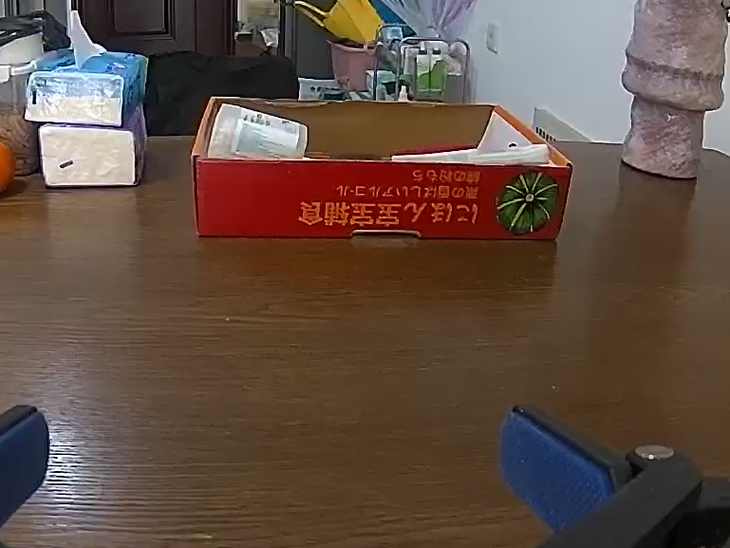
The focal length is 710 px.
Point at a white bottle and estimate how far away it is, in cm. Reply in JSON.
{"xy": [259, 131], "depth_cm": 61.7}
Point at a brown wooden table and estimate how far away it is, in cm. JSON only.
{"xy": [281, 326], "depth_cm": 47.2}
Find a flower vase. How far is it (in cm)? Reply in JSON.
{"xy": [672, 79], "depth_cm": 73.8}
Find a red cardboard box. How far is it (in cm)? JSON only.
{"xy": [381, 200], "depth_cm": 58.6}
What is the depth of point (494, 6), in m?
2.061
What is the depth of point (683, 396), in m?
0.390
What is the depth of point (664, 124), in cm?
77.2
